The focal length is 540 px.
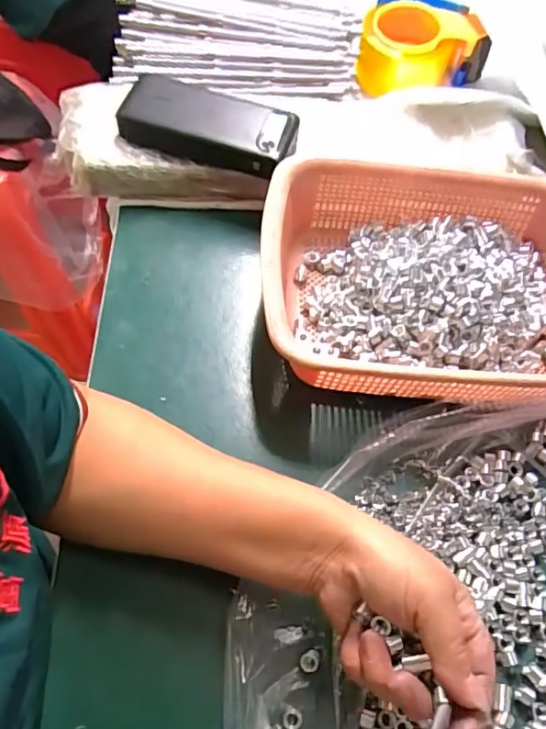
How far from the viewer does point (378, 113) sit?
591 mm

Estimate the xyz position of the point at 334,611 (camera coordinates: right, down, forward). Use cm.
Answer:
(3.7, 14.7, 30.2)

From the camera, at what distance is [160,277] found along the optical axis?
50.2 centimetres

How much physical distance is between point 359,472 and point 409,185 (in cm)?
26.0

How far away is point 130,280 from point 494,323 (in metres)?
0.316

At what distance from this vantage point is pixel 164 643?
0.349 metres

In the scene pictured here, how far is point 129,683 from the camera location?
33.2cm

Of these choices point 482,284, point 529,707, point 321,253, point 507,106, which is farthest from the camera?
point 507,106

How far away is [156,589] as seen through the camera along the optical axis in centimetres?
36.7

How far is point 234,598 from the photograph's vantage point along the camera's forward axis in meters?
0.358

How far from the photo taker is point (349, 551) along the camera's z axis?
0.295m

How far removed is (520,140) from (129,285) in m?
0.423

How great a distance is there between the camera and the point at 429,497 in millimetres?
399

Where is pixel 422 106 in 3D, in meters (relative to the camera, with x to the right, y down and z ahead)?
(0.156, -0.261, 0.594)

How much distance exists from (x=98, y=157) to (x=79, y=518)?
33.0 cm

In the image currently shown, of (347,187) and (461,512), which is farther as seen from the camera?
(347,187)

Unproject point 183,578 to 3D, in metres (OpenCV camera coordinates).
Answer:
(-0.064, 0.155, 0.373)

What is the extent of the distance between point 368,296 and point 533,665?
31.1 centimetres

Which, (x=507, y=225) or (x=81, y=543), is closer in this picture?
(x=81, y=543)

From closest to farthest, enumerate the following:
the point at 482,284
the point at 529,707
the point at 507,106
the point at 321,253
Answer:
the point at 529,707 → the point at 482,284 → the point at 321,253 → the point at 507,106

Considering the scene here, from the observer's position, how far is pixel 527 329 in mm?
474

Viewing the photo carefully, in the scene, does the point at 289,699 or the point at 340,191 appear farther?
the point at 340,191

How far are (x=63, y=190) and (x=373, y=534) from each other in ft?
3.260
